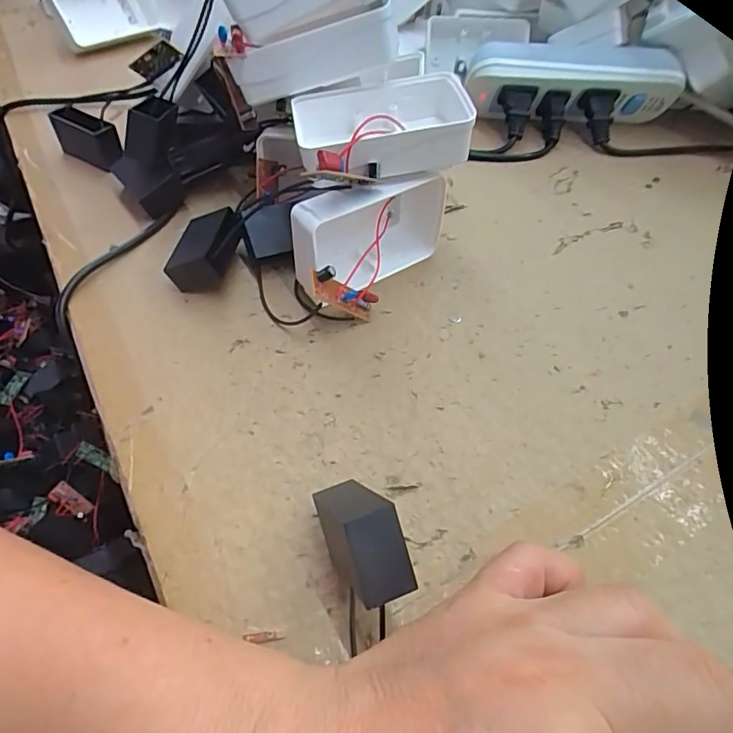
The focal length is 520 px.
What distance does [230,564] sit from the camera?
0.201 metres

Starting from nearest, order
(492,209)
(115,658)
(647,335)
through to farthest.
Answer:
1. (115,658)
2. (647,335)
3. (492,209)

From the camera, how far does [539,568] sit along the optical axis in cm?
16.1

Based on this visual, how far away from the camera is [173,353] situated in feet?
0.876

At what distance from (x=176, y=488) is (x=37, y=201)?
24.5 cm

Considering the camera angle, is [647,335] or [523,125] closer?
[647,335]

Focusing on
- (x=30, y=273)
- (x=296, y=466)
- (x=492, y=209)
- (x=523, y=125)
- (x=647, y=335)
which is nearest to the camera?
(x=296, y=466)

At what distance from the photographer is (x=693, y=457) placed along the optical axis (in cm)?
24.1

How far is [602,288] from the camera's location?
0.312 m

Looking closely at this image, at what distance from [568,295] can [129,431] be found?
0.250 metres

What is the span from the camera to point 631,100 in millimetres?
423

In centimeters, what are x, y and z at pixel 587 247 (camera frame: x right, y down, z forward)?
(14.6, -7.8, 34.3)

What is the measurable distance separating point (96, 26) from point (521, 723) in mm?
646

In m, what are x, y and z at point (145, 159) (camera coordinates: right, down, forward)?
(-0.136, -0.128, 0.321)

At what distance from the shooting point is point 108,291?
11.50 inches

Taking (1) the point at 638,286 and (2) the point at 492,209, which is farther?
(2) the point at 492,209

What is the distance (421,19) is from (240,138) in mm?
271

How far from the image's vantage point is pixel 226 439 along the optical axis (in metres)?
0.236

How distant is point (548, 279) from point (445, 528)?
0.177 metres

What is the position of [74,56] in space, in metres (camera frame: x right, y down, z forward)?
(-0.275, -0.291, 0.489)

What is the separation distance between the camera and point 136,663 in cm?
14.1

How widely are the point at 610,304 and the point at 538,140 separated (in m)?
0.185

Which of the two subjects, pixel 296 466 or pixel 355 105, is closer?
pixel 296 466
